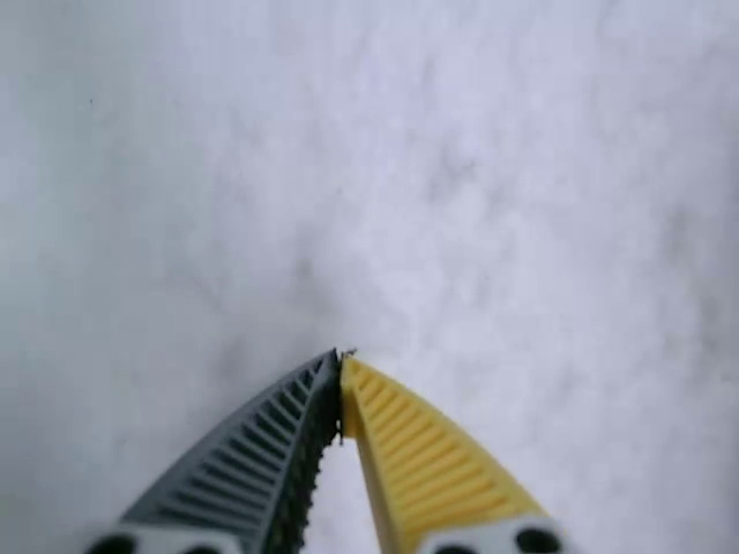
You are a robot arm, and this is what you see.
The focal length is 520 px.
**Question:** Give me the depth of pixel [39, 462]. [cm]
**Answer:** 14.2 centimeters

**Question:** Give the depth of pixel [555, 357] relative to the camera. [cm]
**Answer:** 12.8 centimeters

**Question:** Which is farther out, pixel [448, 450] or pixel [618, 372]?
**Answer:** Pixel [618, 372]

